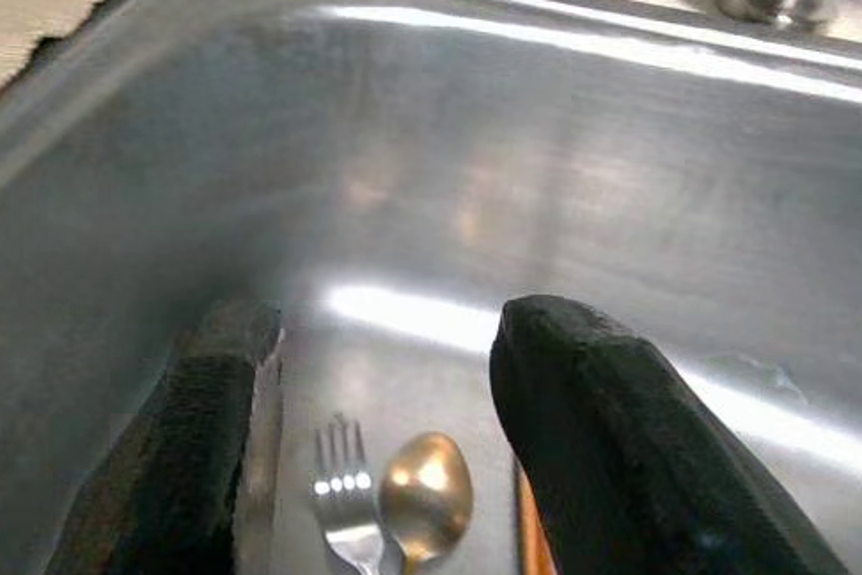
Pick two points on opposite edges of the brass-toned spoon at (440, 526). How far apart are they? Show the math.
Real span: about 3.6 cm
Opposite edges: (391, 532), (469, 523)
Span in the image = sqrt((469 - 391)^2 + (532 - 523)^2) = 79 px
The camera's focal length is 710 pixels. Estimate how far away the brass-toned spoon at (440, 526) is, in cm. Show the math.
Distance from the camera = focal length * real span / span in the image = 710 * 3.6 / 79 = 32.4 cm
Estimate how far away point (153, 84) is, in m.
0.26
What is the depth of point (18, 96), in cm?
22.0
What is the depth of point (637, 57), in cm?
27.7
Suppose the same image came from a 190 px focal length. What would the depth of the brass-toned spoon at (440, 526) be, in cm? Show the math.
Distance from the camera = focal length * real span / span in the image = 190 * 3.6 / 79 = 8.7 cm
